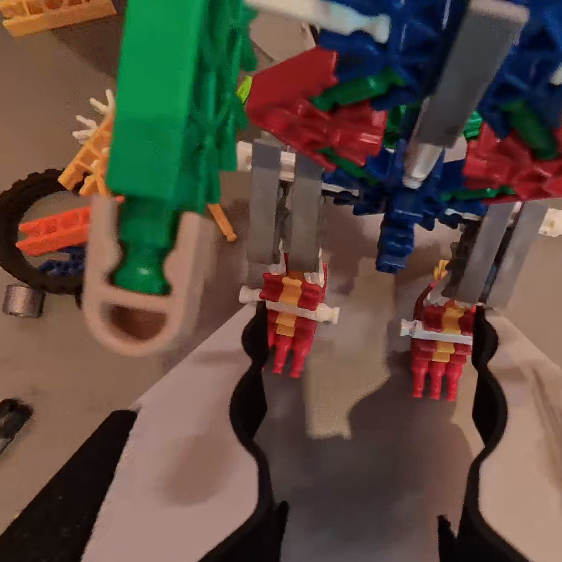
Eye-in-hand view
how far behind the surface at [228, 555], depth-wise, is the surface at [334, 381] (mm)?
101 mm

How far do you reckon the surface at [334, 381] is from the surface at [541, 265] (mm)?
94 mm

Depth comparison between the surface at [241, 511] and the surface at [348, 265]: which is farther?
the surface at [348, 265]

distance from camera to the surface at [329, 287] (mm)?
175 mm

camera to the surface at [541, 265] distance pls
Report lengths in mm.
170 mm

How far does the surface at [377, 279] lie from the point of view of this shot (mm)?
174 mm

